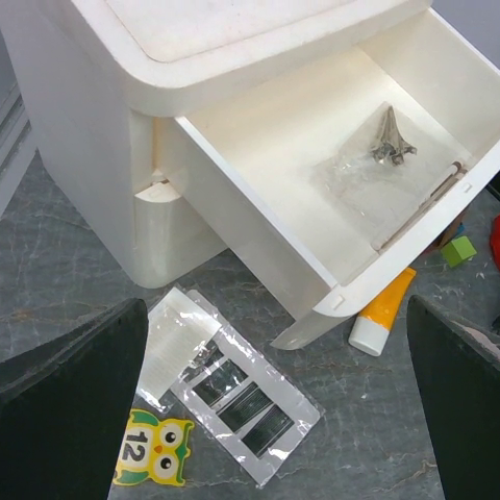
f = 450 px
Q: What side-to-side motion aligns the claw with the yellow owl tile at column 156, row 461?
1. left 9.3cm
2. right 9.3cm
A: 1. left 9.3cm
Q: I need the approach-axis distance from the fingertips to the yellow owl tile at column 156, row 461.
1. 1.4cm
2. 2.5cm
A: 1. 1.4cm
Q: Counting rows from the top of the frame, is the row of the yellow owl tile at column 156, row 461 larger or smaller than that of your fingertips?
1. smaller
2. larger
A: 2. larger
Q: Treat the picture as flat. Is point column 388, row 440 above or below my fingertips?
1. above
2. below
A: 2. below
